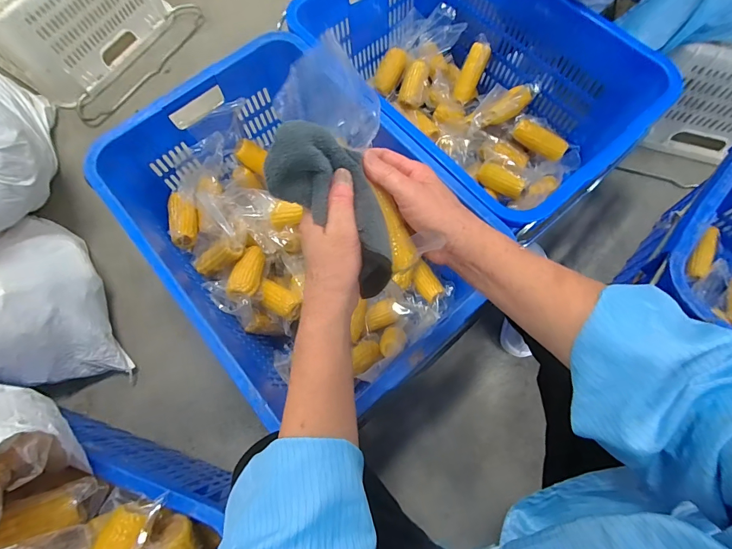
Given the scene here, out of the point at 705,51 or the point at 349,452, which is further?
the point at 705,51

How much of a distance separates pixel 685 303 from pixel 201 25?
1.275 m

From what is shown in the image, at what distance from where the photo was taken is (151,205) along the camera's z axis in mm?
675

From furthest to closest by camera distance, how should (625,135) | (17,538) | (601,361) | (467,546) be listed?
1. (467,546)
2. (625,135)
3. (17,538)
4. (601,361)

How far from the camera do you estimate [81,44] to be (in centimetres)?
93.7

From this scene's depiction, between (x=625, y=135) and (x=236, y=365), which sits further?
(x=625, y=135)

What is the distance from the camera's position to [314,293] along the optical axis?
0.320m

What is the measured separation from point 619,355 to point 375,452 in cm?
56.0

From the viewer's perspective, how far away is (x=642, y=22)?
0.668 metres

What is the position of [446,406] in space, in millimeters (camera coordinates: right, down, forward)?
(159, 261, 752)

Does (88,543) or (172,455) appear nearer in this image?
(88,543)

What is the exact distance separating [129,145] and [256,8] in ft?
2.232

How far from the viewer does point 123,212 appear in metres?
0.573

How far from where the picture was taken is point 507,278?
32.1 centimetres

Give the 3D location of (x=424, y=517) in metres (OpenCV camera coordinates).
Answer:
(0.107, 0.444, 0.694)

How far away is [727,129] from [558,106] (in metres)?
0.385

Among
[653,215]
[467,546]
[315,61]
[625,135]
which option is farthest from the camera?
[653,215]

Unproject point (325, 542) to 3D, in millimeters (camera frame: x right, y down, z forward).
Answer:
(-29, 191, 270)

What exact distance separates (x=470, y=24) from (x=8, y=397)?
1029mm

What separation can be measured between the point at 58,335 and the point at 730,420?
91.3 centimetres

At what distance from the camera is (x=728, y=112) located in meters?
0.812

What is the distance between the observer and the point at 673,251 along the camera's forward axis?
1.737 ft

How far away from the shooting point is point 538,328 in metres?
0.318
